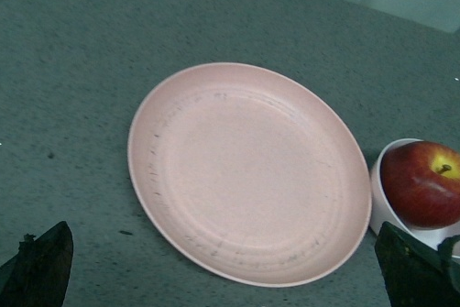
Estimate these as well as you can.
### How far is the plate from me, looking through this camera? Tell me briefly.
The distance from the camera to the plate is 345 millimeters.

### What's the camera's distance to the apple? Tell me briefly.
The z-distance from the camera to the apple is 305 millimeters.

### I need the width of the plate. Tell me briefly.
The physical width of the plate comes out to 223 millimeters.

